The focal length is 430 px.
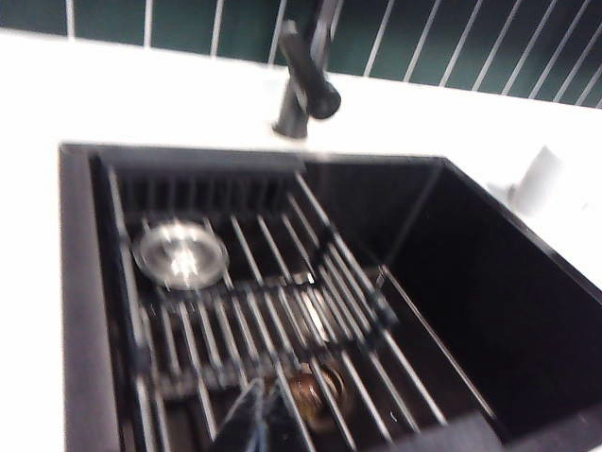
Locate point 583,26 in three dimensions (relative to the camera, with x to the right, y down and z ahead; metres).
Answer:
(0.493, -0.349, 0.740)

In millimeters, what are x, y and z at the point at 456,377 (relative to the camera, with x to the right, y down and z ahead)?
(210, 204, 576)

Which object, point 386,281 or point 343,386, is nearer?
point 343,386

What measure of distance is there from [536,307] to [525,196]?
0.141 meters

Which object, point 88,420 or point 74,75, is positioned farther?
point 74,75

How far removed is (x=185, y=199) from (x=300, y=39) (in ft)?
0.651

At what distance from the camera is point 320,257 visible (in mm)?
441

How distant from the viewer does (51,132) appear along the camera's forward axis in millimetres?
416

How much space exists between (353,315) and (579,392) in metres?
0.270

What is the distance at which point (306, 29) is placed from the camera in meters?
0.483

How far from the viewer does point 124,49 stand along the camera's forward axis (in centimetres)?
49.0

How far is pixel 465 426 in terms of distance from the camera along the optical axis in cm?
27.1

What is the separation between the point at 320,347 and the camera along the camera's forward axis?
380 mm

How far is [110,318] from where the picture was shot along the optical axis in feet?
0.915

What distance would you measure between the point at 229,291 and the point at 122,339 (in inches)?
5.18

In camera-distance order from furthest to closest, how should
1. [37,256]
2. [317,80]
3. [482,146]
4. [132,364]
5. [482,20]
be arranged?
[482,146]
[482,20]
[317,80]
[37,256]
[132,364]

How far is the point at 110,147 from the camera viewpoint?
0.412m

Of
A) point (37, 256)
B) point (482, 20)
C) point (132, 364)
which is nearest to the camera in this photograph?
point (132, 364)

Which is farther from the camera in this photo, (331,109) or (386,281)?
(386,281)

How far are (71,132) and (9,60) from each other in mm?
113

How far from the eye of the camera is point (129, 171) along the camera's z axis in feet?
1.331

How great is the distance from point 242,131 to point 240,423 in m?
0.476

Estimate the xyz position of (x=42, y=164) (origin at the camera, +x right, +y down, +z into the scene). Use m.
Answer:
(-0.222, -0.053, 0.374)
